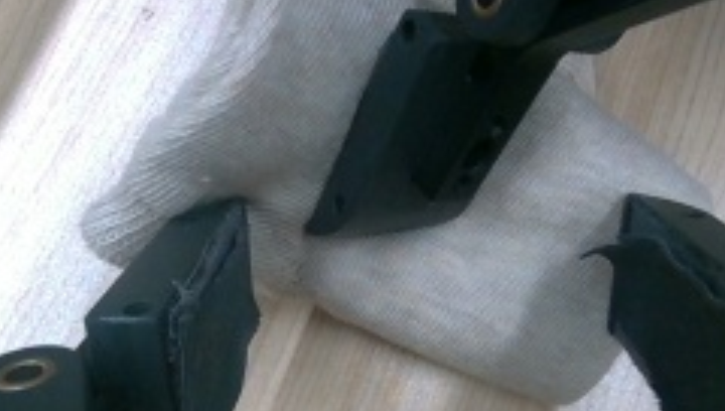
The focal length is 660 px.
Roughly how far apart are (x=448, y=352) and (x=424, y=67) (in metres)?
0.05

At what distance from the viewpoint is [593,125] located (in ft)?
0.32

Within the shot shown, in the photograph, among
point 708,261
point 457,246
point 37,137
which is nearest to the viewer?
point 708,261

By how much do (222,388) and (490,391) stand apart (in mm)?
57

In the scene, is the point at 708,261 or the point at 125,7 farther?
the point at 125,7

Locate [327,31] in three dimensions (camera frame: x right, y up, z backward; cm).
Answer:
(-0.4, 2.2, -8.7)

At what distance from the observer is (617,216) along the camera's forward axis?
0.316 feet

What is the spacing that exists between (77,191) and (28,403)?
75mm

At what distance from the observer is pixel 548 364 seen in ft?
0.35

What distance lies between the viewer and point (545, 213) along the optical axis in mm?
99

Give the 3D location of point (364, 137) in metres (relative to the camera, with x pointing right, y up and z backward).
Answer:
(0.000, 0.009, -0.092)

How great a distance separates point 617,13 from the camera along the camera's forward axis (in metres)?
0.07

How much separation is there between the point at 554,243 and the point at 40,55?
0.11 m

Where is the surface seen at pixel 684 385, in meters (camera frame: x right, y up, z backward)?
(0.040, -0.023, -0.079)

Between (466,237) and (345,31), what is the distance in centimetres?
3.9

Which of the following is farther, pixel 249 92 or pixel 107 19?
pixel 107 19

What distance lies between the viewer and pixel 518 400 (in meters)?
0.12

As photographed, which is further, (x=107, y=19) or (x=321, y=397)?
(x=107, y=19)

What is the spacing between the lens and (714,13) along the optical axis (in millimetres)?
140

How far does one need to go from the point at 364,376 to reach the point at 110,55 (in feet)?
0.27

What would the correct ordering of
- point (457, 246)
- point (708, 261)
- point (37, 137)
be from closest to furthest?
point (708, 261), point (457, 246), point (37, 137)

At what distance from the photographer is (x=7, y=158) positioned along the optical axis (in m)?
0.13

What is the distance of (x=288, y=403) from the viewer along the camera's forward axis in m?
0.12
